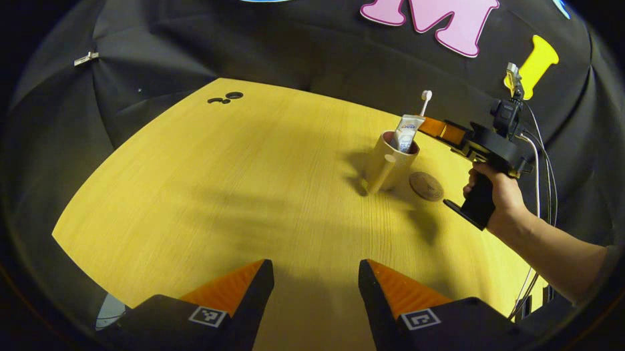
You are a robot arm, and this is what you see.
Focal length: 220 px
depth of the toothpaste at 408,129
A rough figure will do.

The image puts the toothpaste at 408,129 at a depth of 31 cm.

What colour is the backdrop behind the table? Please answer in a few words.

Black or very dark

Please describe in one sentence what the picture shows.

A person's hand holds a gripper device beside a cup containing a toothbrush and a tube on a yellowish table, with the camera's own gripper jaws in the foreground.

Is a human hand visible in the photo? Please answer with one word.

Yes

